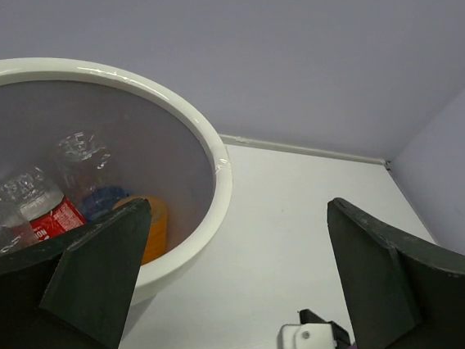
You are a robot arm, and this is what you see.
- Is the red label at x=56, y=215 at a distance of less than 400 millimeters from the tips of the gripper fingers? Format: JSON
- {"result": true}
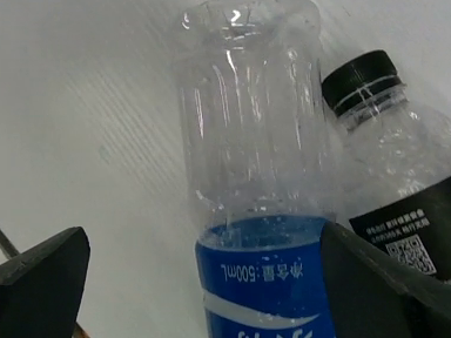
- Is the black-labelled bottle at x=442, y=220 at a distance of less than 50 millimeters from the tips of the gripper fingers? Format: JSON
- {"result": false}
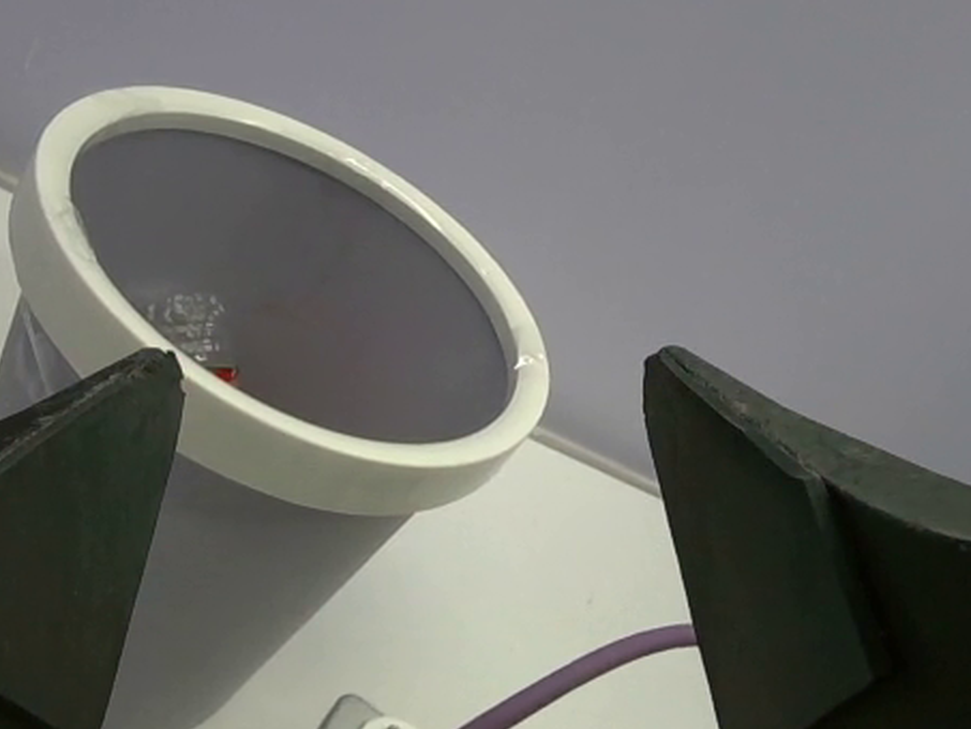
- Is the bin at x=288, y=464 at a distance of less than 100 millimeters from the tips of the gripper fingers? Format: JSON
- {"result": false}
